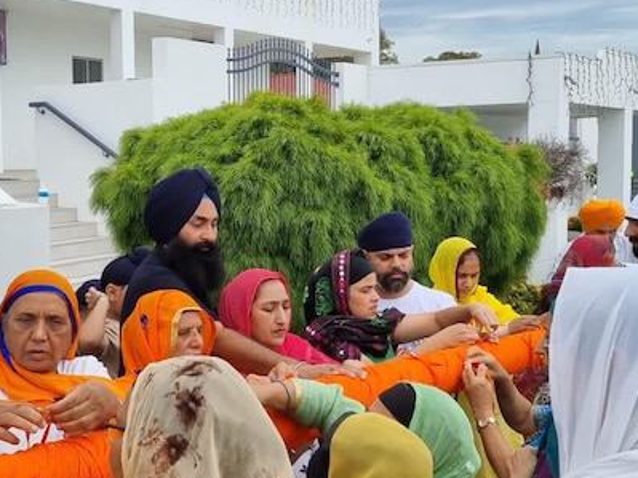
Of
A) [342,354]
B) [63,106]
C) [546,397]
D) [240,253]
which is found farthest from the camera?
[63,106]

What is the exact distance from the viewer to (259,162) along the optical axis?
21.2 feet

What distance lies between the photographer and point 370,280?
12.6 feet

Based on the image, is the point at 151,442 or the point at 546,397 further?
the point at 546,397

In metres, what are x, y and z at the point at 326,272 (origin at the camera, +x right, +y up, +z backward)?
(0.03, -0.14, -4.01)

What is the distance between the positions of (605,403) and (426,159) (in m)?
5.78

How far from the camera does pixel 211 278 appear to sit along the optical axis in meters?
3.75

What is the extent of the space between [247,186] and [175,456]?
15.8 feet

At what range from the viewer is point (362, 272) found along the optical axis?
385 cm

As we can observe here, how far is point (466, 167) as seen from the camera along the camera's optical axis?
7570 mm

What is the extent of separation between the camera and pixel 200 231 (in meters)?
3.69

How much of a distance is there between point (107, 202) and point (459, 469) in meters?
4.95

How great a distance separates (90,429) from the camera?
6.72 feet

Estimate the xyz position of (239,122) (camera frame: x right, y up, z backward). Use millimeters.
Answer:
(-577, 838, -6729)

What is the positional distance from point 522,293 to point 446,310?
732cm

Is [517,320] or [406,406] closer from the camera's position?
[406,406]

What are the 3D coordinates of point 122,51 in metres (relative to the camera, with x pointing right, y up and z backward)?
(-2.84, 2.71, -13.34)

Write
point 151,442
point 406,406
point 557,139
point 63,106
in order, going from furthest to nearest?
point 557,139
point 63,106
point 406,406
point 151,442

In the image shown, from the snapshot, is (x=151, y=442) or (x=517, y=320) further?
(x=517, y=320)

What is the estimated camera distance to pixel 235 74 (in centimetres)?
1205

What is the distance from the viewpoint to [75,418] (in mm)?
2022

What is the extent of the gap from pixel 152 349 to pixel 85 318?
1.48m

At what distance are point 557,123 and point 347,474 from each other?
16.6 metres
